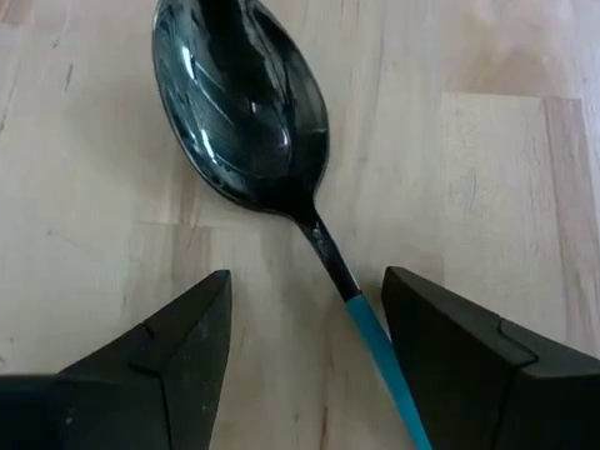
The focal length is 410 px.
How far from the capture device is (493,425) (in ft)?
0.216

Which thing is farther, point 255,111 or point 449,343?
point 255,111

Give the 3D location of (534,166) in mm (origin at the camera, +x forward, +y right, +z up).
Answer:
(113, 63, 16)

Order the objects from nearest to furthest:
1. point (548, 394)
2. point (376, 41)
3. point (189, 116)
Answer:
point (548, 394) < point (189, 116) < point (376, 41)

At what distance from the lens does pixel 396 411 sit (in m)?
0.099

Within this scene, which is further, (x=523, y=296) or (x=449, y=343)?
(x=523, y=296)

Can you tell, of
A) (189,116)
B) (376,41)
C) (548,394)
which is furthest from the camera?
(376,41)

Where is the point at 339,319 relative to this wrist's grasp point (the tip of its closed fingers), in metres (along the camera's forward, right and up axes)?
(-0.007, 0.005, -0.006)

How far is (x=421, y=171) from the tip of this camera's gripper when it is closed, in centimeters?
4.3

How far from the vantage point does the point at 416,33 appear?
120 mm

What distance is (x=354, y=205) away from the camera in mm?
109

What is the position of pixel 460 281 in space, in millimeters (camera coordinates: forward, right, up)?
(106, 41, -14)

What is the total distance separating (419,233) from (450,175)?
0.018 m

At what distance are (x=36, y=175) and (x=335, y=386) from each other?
0.319ft

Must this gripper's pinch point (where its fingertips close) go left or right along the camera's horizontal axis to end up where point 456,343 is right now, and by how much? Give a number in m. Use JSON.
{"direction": "right", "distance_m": 0.024}

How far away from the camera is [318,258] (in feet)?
0.347

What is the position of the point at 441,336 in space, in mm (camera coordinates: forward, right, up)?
(78, 27, -21)

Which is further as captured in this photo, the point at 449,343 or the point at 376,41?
the point at 376,41

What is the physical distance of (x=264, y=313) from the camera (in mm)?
102

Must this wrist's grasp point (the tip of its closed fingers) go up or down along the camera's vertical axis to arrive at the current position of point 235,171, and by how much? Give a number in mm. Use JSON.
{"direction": "up", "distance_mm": 31}

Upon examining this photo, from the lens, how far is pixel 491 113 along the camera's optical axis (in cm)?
11.6

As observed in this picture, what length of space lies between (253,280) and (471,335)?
0.174 feet

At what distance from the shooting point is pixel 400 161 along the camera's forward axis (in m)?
0.112

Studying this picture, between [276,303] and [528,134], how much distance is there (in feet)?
0.271

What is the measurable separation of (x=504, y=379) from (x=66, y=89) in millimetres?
127

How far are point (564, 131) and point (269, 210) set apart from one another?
0.277 feet

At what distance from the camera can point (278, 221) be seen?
107 millimetres
